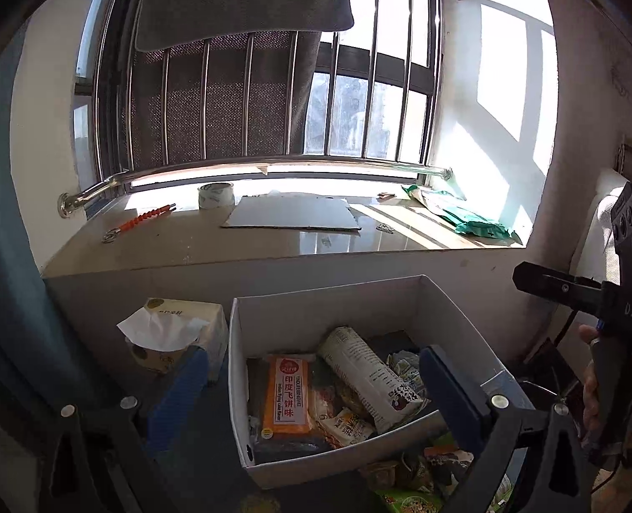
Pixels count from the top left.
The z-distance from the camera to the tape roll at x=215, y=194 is 575 millimeters.
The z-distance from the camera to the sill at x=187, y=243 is 424 millimeters.
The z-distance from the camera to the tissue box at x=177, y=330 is 285 millimeters.
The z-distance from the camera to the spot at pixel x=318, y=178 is 906 millimeters.
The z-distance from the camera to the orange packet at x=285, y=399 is 271 millimeters.
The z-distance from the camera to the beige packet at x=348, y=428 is 234 millimeters.
